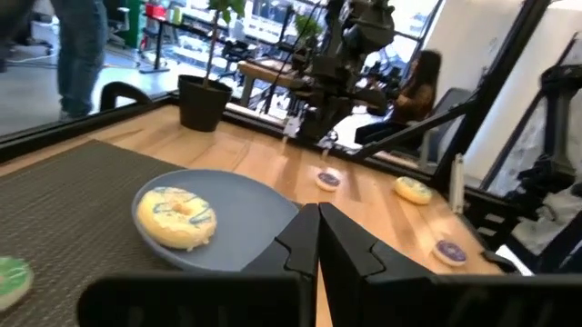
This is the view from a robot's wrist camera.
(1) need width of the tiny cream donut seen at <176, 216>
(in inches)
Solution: Around 3.2 inches, I'd say.
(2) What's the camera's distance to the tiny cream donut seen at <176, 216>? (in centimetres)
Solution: Around 29.7 centimetres.
